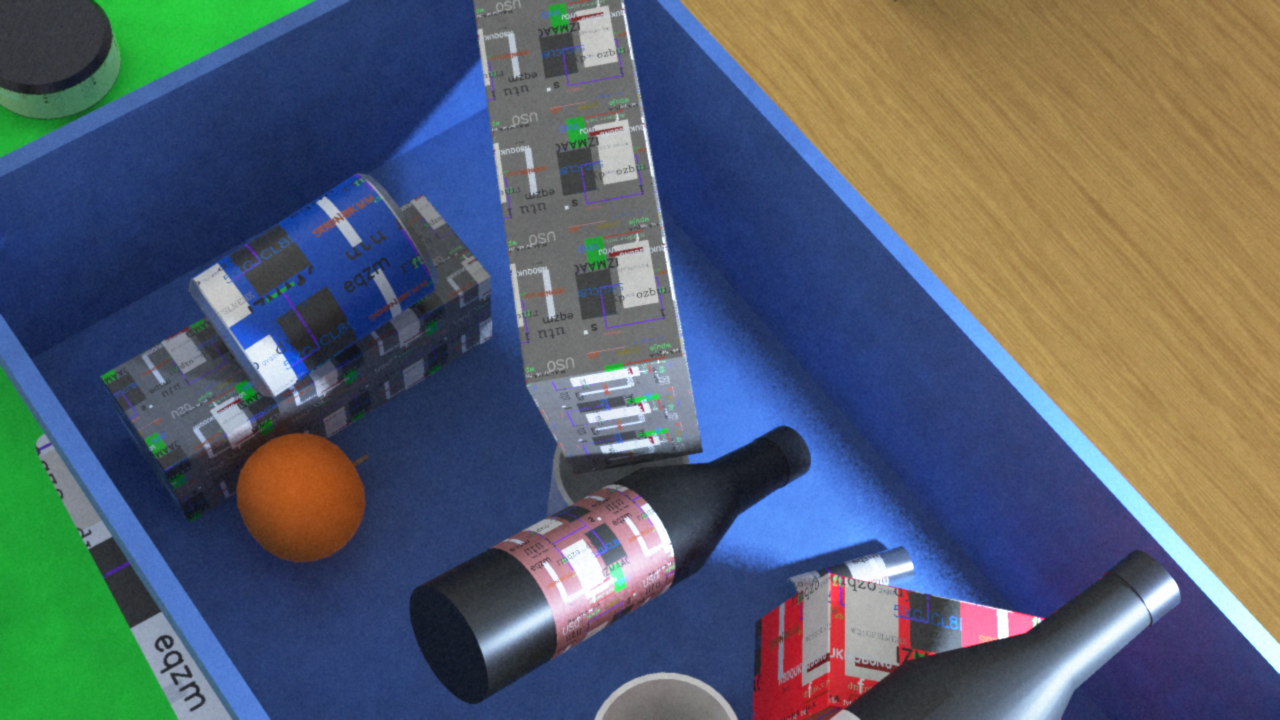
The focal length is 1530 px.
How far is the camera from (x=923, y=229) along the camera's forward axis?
1.88 m

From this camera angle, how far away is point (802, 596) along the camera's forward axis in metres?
0.74

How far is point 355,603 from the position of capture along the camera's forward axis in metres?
0.85

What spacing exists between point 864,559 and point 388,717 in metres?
0.28

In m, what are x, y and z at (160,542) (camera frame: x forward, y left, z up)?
(0.854, 0.268, -0.102)

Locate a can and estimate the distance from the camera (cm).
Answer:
(315, 283), 77.0 cm

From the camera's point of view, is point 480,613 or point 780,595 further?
point 780,595

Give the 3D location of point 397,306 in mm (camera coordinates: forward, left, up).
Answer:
(800, 127, 28)

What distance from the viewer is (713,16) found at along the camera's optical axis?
1998 millimetres

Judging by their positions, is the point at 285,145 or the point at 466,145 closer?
the point at 285,145

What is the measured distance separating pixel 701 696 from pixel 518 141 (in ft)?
0.88

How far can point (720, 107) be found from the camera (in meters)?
0.85

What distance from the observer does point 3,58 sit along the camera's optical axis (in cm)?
95.0

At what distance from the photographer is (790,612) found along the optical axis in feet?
2.46

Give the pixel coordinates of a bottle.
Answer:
[589,564]

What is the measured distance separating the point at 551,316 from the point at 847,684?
0.706 feet

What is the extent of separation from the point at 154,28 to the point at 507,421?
369 mm

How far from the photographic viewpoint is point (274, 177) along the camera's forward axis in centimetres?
91.2

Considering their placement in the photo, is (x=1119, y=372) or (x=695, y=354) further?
(x=1119, y=372)
